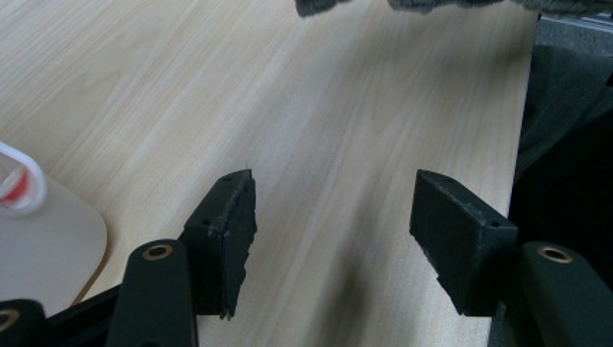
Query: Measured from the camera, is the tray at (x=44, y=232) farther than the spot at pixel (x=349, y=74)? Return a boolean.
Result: False
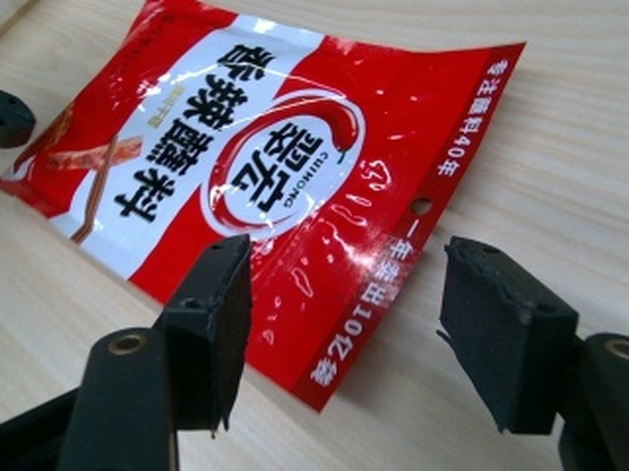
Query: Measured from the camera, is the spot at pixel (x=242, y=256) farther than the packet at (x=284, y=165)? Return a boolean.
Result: False
